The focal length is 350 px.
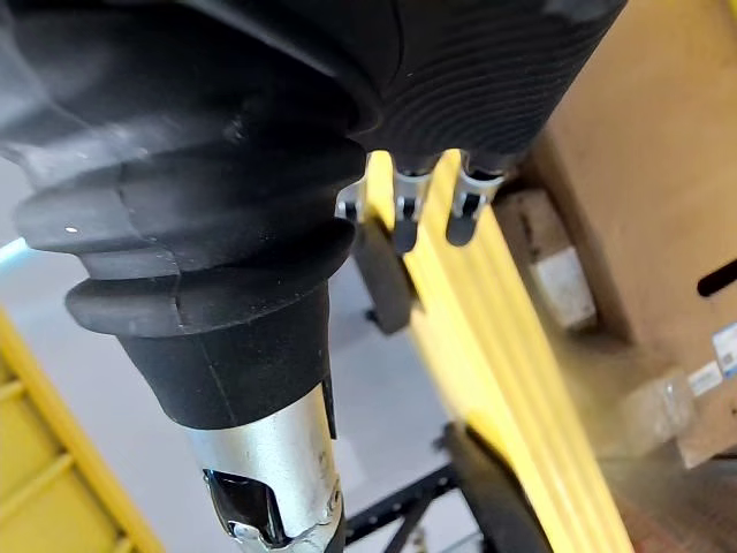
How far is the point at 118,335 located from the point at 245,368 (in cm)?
2.5

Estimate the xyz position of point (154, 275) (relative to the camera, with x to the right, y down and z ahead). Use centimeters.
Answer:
(-3.8, -0.3, 6.4)

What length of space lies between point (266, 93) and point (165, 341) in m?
0.051

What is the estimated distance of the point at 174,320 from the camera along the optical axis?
0.205ft

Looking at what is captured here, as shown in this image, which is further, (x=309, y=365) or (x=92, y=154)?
(x=309, y=365)

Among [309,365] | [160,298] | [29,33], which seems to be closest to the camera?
[29,33]

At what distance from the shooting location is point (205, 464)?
92mm

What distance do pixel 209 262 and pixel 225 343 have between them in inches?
0.77

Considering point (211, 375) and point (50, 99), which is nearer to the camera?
point (50, 99)

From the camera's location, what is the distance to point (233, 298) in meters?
0.063

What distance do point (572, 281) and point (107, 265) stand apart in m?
0.373

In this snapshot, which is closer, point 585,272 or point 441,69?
point 441,69

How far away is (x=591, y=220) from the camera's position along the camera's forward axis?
32.1cm

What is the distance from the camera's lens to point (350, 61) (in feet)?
0.192

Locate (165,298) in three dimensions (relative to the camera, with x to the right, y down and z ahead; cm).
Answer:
(-3.5, 0.1, 6.2)

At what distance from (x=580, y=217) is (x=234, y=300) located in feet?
1.160

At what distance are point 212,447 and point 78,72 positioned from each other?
0.080 metres

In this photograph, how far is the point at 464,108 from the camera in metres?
0.079

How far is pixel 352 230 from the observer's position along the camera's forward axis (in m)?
0.079

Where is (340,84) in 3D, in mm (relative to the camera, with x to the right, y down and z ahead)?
(-4, -36, 61)

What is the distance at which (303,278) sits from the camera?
69mm

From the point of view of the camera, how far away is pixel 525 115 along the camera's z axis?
8.3 centimetres

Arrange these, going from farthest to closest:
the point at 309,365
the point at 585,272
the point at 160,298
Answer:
1. the point at 585,272
2. the point at 309,365
3. the point at 160,298
